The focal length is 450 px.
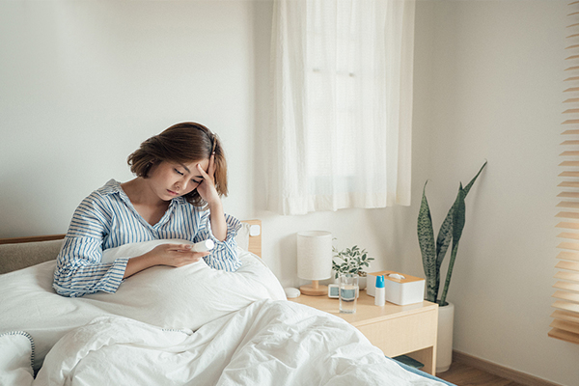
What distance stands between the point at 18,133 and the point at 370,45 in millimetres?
1765

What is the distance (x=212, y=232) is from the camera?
176 centimetres

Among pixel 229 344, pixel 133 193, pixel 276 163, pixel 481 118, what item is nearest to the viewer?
pixel 229 344

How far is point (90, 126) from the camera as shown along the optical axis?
1.89 meters

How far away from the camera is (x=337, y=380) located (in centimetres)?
97

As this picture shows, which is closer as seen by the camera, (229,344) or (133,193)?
(229,344)

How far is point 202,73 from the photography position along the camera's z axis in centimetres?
214

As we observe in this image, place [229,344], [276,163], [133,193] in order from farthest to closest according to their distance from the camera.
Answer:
[276,163] → [133,193] → [229,344]

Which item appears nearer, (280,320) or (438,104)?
(280,320)

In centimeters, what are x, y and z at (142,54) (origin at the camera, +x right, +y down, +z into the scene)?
(-65, -62, 199)

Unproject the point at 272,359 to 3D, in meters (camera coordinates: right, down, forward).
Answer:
(-0.04, 0.39, 1.04)

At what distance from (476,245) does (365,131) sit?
99 cm

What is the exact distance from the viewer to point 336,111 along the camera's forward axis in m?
2.37

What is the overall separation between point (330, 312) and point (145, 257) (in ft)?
3.24

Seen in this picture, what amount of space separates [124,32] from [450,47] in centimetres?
197

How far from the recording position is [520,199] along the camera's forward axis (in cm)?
249

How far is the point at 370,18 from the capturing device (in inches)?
96.4

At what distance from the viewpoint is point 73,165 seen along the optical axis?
1.87m

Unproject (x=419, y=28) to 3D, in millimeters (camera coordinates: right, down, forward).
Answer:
(825, -1046, 2844)

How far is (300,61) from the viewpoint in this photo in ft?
7.31

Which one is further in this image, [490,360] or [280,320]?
[490,360]

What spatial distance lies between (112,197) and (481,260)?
213cm

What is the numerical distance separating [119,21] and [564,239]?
2402 millimetres
